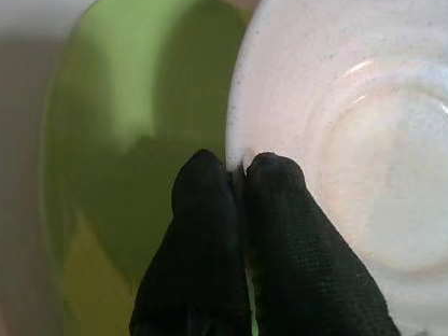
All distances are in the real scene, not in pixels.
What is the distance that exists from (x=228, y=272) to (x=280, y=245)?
1.1 centimetres

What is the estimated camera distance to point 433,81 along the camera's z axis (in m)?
0.160

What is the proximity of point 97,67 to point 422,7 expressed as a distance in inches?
4.56

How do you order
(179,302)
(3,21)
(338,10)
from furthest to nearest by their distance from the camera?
(3,21)
(338,10)
(179,302)

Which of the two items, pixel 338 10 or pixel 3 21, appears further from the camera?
pixel 3 21

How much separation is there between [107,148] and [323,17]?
8.0 cm

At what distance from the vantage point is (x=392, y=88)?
15.6 centimetres

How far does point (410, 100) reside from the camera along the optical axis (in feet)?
0.519

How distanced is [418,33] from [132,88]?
0.104 m

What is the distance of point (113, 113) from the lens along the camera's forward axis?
0.147 m

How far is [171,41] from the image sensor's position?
17.4 cm

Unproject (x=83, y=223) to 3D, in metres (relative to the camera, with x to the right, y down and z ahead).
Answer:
(-0.042, 0.016, 0.128)

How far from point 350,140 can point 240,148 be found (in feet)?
0.218

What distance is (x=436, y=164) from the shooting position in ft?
0.515

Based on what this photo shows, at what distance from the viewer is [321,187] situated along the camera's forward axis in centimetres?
14.0

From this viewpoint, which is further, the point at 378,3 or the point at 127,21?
the point at 127,21

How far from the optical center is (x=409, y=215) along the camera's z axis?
5.93 inches

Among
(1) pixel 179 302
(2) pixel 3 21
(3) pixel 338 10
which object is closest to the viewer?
(1) pixel 179 302

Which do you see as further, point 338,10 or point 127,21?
point 127,21

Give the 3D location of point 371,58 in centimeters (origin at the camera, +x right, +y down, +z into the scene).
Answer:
(5.1, -3.8, 15.1)

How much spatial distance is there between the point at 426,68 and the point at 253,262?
11.9 cm

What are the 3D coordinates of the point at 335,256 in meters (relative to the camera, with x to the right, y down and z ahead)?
(0.017, 0.013, 0.066)

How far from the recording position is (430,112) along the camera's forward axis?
160 mm
